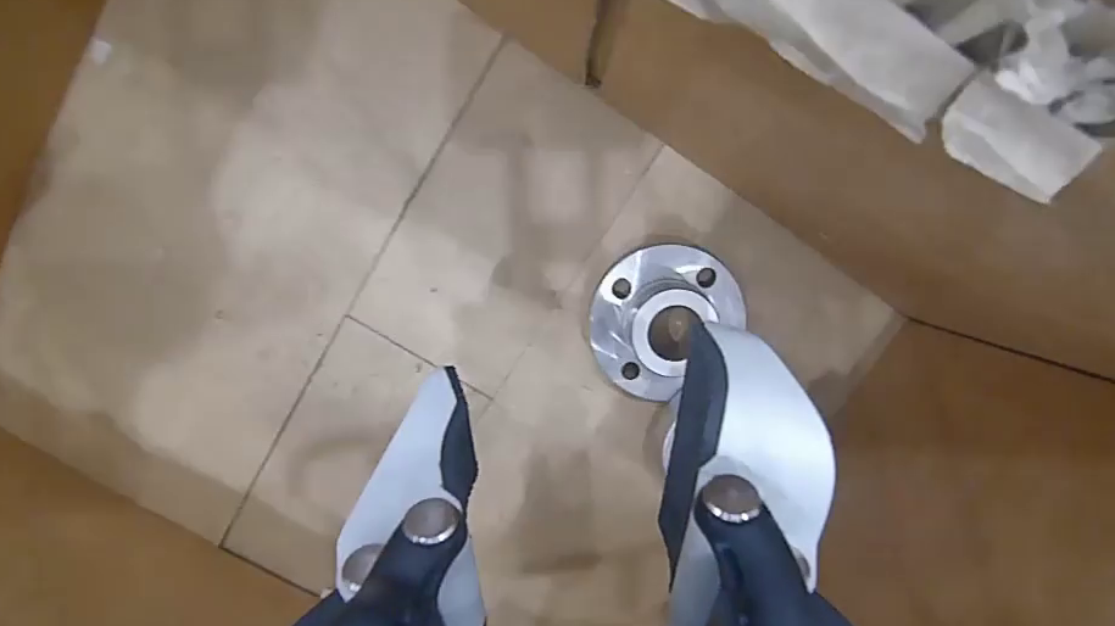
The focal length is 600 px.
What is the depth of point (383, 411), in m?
0.23
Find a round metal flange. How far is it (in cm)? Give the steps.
Location: (635, 307)
Edge pixels: (603, 373), (716, 258)
Size in pixels = √((716 - 603)² + (373 - 258)²) = 161 px
Physical size ≈ 5.9 cm
Distance from the camera = focal length × physical size / size in pixels = 600 × 5.9 / 161 = 22.0 cm
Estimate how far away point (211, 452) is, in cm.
22.7
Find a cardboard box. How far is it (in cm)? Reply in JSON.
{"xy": [16, 552], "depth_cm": 18.5}
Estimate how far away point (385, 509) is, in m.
0.09
